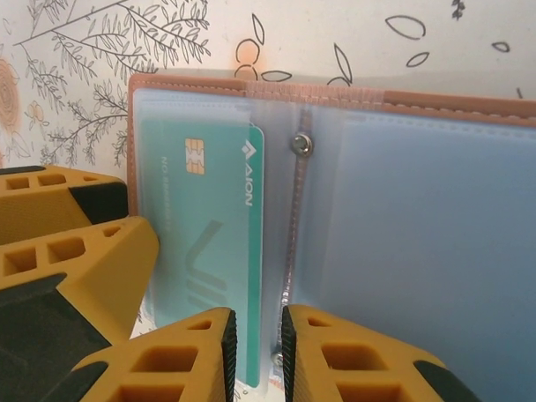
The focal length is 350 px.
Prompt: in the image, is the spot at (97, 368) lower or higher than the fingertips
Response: Lower.

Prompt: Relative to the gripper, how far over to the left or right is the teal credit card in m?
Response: Left 0.019 meters.

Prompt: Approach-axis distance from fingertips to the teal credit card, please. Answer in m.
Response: 0.038 meters.

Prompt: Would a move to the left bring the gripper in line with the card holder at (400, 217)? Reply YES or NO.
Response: NO.

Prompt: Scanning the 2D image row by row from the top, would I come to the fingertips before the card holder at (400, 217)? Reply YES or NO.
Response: NO.

